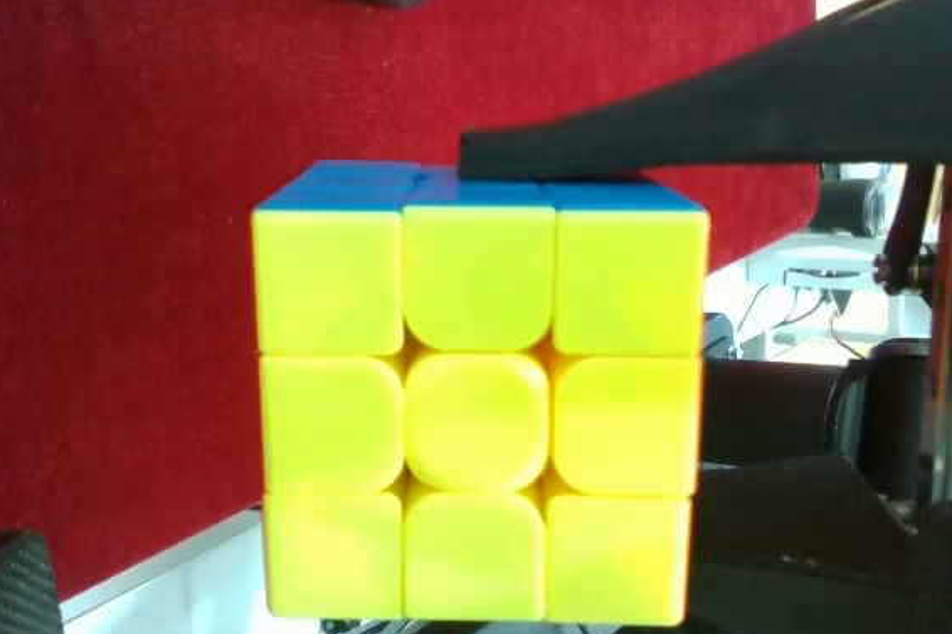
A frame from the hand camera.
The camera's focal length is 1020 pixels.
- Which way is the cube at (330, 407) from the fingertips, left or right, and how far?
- 1.7 cm to the left
